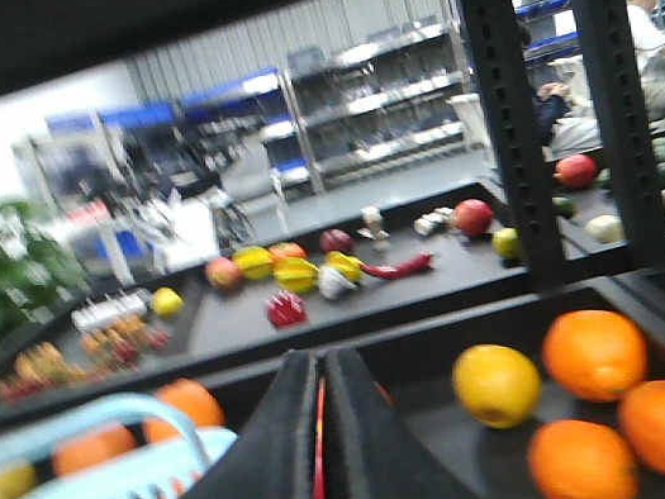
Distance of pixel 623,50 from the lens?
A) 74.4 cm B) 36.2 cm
A) 74.4 cm
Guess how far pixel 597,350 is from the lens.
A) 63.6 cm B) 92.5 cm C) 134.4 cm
A) 63.6 cm
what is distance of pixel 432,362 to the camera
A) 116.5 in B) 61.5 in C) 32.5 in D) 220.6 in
C) 32.5 in
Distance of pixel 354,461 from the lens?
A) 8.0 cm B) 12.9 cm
A) 8.0 cm
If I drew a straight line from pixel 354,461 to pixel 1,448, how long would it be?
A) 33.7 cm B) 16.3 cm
A) 33.7 cm
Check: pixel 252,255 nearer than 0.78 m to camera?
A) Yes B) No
B) No
